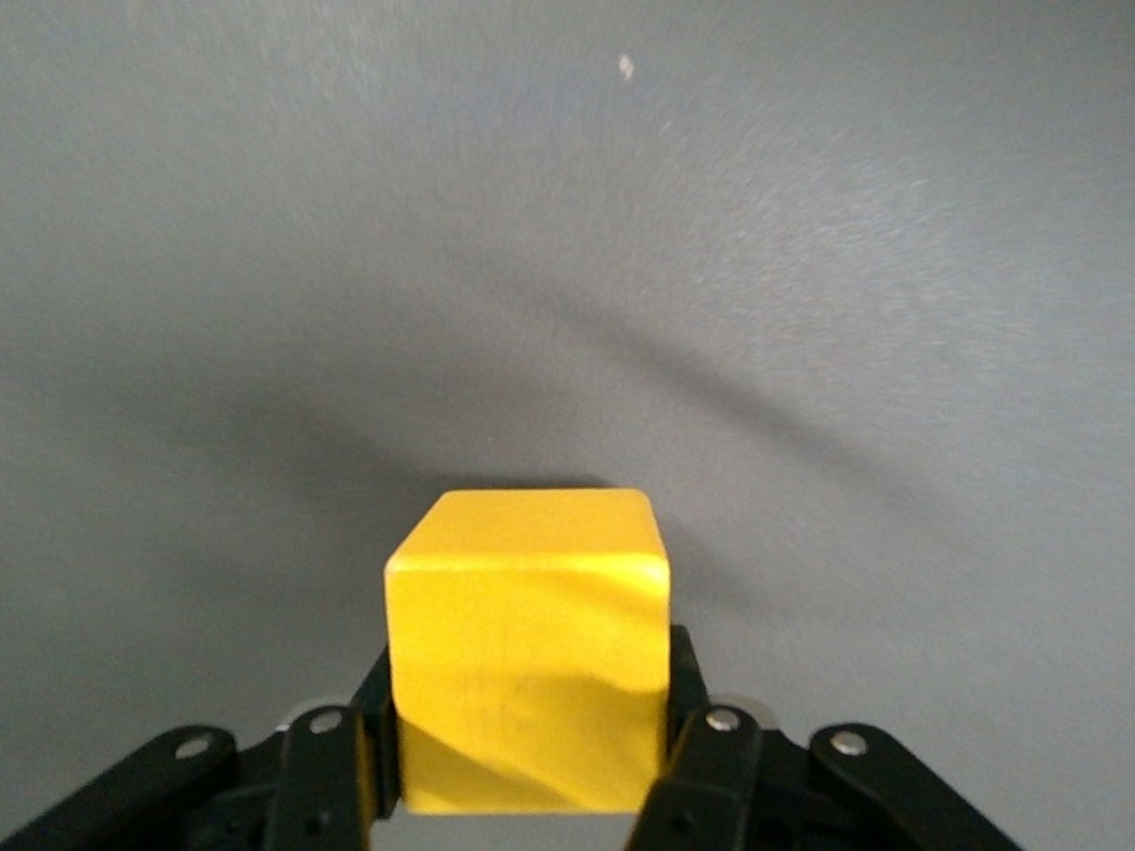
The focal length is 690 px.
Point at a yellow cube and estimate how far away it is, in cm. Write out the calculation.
Location: (529, 594)
Edge pixels: (391, 652), (668, 649)
Apparent size = √((668 - 391)² + (652 - 649)²) = 277 px
Actual size ≈ 4.9 cm
Depth = focal length · actual size / apparent size = 690 · 4.9 / 277 = 12.2 cm
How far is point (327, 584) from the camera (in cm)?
18.8
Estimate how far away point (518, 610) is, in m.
0.119
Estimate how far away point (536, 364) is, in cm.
17.9
